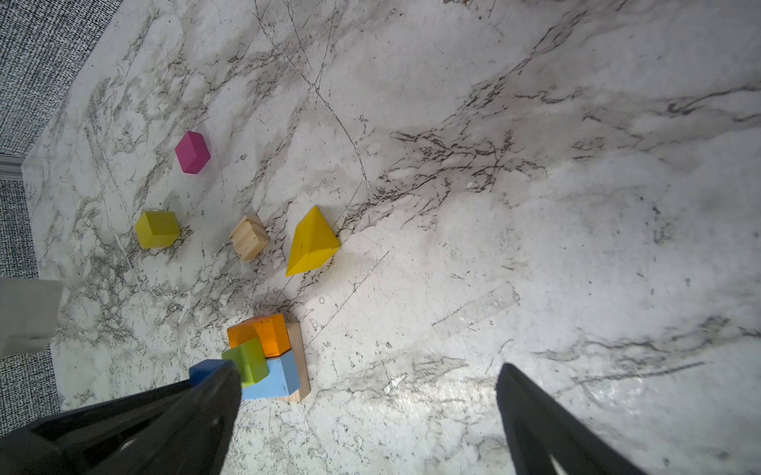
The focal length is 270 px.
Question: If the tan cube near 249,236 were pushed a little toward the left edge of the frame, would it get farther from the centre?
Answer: Yes

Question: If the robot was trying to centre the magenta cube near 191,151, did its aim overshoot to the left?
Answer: No

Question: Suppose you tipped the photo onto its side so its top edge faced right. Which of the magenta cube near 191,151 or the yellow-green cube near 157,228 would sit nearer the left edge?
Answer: The yellow-green cube

